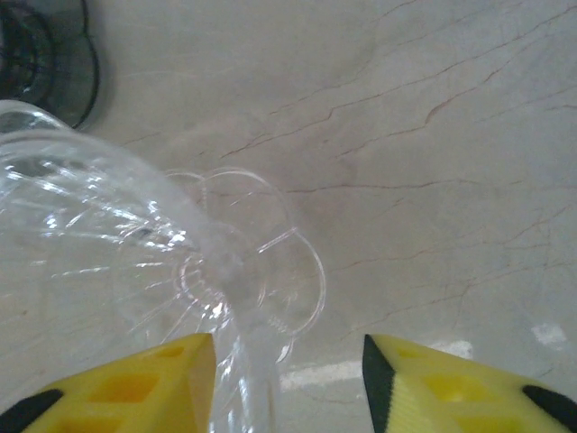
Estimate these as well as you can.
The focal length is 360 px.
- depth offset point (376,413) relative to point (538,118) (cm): -4.0
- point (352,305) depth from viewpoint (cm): 14.3
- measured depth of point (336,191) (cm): 13.9
